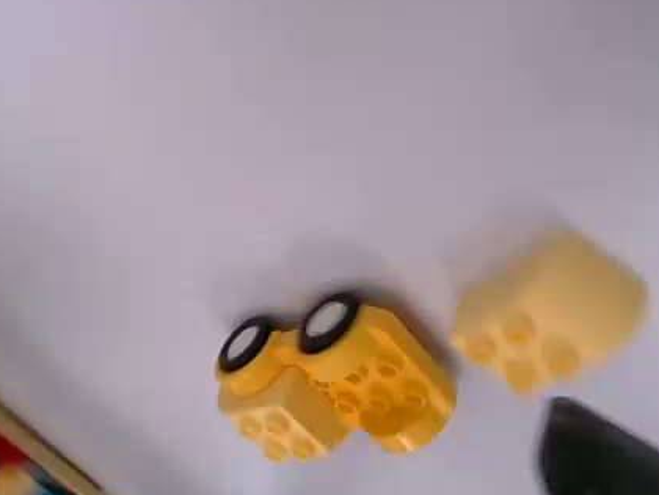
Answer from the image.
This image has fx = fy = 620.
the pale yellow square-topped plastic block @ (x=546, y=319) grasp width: 37 mm.
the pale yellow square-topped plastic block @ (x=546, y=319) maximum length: 54 mm.
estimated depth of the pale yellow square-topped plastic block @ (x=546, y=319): 180 mm.
